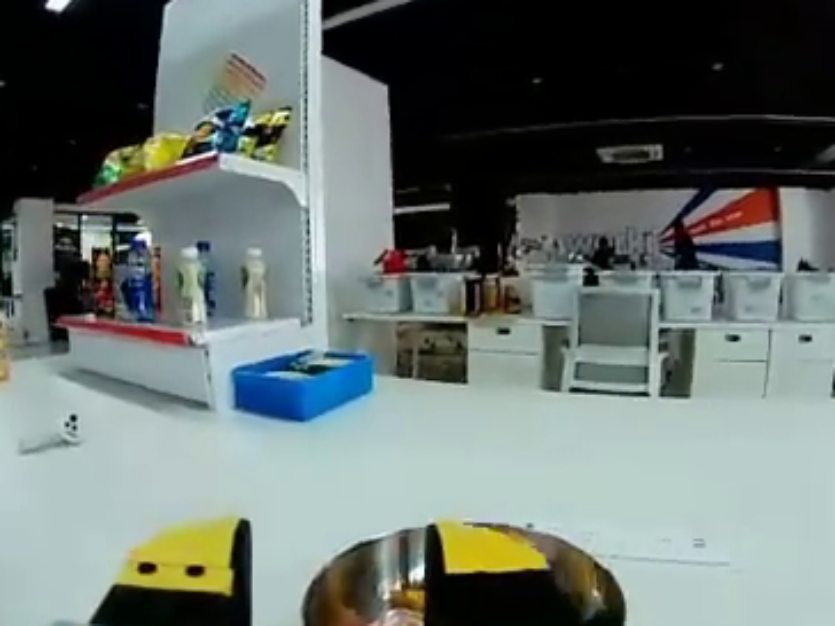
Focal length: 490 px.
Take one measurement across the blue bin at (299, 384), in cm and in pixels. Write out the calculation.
Real size ≈ 31.1 cm
Opposite edges: (232, 385), (372, 385)
Size in pixels = 372 − 232 = 140 px
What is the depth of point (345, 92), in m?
3.276
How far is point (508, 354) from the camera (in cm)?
234.8
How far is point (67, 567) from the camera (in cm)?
37.4
